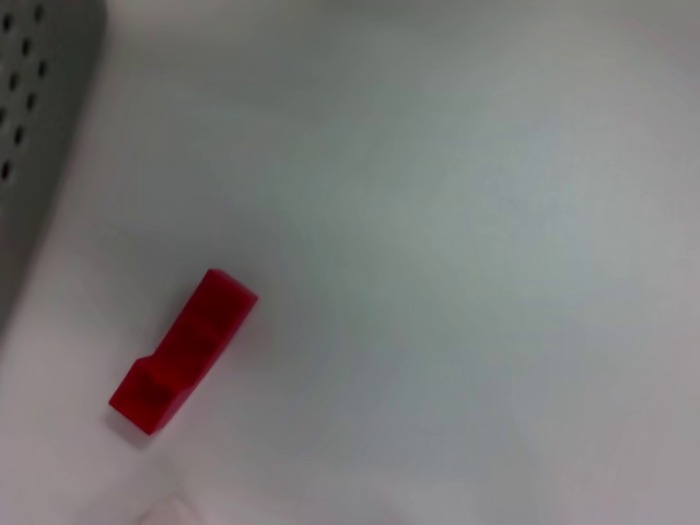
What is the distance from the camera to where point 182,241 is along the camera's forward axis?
20.9cm

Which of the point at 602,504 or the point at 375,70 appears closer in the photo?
the point at 602,504

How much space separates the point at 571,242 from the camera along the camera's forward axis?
211 mm

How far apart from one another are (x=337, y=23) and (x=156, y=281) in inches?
4.17

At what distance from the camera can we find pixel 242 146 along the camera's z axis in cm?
21.7

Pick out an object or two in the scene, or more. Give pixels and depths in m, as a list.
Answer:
- red block [179,349]: 0.194 m

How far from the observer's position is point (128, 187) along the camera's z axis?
0.699 ft

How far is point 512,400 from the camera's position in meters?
0.199

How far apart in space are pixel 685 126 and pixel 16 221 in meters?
0.208

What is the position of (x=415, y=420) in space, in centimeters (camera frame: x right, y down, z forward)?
(2.1, 4.5, 19.7)

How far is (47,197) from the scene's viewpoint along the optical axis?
0.659 feet

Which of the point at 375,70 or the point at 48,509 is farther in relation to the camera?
the point at 375,70

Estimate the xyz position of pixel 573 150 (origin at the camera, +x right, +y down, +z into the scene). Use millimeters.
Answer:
(75, -38, 218)

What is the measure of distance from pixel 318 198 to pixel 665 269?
0.362 feet

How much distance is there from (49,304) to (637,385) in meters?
0.178

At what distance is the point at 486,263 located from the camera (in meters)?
0.209

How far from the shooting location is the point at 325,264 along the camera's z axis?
0.208 metres
